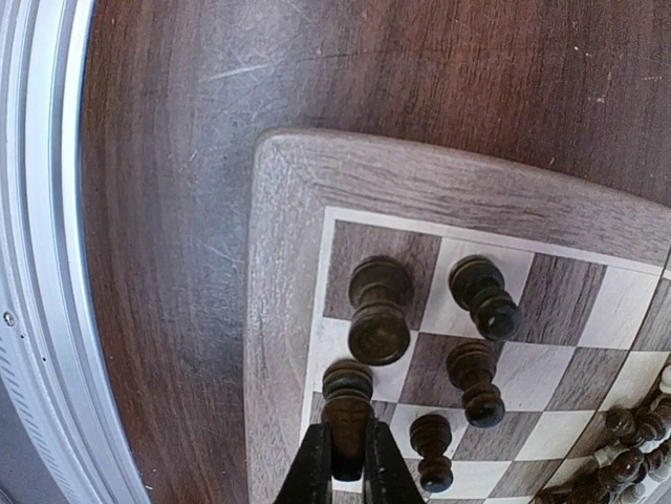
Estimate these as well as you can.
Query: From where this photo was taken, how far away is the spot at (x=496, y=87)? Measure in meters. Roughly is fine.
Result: About 0.10m
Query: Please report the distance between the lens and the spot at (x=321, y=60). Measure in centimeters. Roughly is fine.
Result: About 10cm
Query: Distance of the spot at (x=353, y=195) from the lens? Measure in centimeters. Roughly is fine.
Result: About 9cm
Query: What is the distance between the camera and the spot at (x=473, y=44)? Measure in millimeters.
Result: About 99mm
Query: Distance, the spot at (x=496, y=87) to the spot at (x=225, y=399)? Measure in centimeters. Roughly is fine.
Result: About 17cm
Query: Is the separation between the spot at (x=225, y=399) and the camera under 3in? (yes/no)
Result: No
